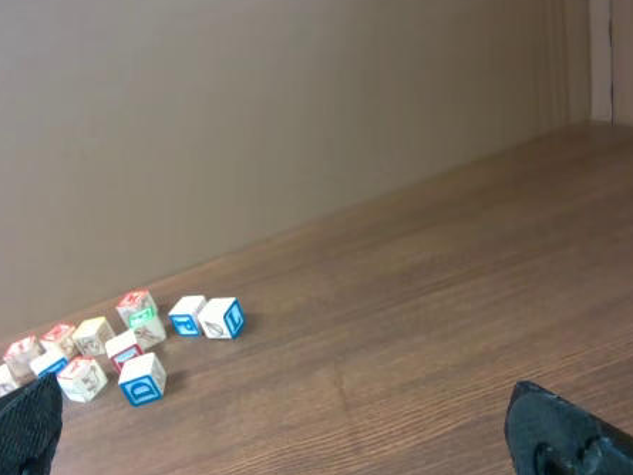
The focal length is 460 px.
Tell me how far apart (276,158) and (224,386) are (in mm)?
316

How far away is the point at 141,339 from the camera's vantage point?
0.475 metres

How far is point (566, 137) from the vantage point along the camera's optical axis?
652 millimetres

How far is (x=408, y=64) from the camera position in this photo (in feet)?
1.978

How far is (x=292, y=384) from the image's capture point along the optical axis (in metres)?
0.374

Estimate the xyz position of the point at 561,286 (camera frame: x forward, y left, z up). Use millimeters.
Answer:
(389, -199, -40)

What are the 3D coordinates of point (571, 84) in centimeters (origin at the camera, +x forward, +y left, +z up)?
(66.7, -35.6, 21.5)

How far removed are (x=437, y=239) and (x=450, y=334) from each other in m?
0.157

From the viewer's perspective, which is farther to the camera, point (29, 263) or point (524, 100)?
point (524, 100)

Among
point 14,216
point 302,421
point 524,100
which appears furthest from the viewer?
point 524,100

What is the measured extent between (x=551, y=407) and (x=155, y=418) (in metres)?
0.368

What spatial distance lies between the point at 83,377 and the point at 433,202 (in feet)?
1.447

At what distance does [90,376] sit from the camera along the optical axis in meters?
0.430

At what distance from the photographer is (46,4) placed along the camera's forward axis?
482 millimetres

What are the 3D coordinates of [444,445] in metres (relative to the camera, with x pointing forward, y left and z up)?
(0.290, -0.078, -0.128)

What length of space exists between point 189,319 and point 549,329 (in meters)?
0.323

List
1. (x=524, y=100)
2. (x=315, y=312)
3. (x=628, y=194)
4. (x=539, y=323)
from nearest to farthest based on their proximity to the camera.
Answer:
(x=539, y=323) < (x=315, y=312) < (x=628, y=194) < (x=524, y=100)

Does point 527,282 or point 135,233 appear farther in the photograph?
point 135,233

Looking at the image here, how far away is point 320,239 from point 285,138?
0.457ft

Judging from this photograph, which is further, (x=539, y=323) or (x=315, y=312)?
(x=315, y=312)

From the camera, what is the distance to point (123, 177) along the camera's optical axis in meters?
0.567

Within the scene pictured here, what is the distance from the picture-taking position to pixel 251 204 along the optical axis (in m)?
0.621

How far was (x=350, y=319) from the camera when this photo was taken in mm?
429
